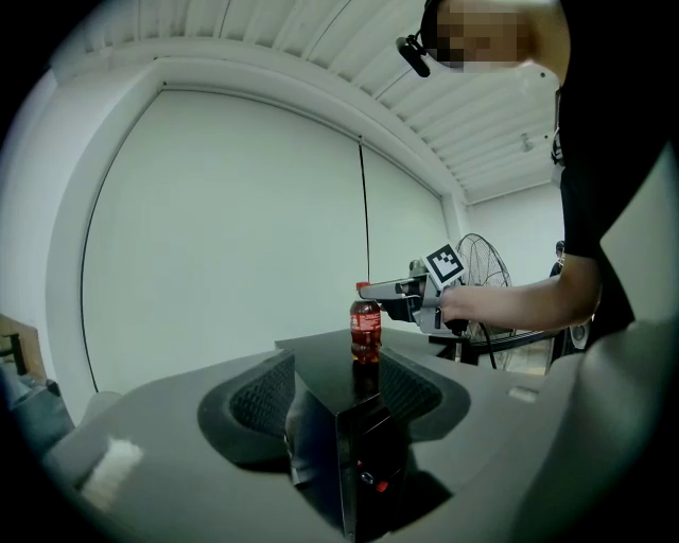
the surface at [332, 143] behind the surface at [268, 389] (depth): 101.8 centimetres
nearer to lens (the surface at [404, 226] / the surface at [214, 285]): The surface at [214, 285]
viewer distance to the surface at [241, 184]: 71.1 centimetres
measured depth of the surface at [268, 155]: 80.2 centimetres
